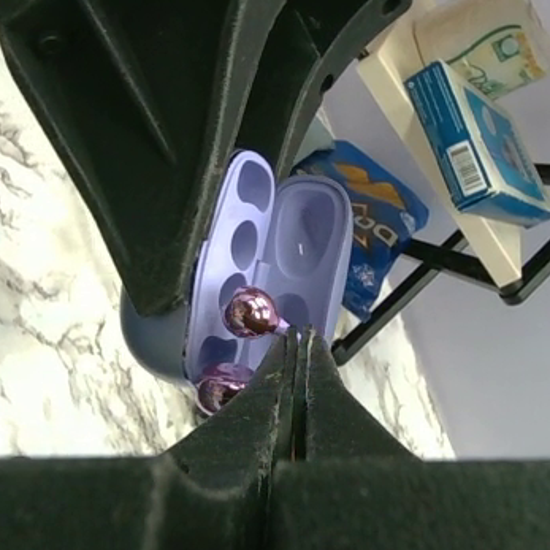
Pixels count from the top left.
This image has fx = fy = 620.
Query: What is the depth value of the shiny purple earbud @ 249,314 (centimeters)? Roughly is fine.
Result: 15 cm
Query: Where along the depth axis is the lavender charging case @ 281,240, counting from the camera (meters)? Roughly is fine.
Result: 0.18 m
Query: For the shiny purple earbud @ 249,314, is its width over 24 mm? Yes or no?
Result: no
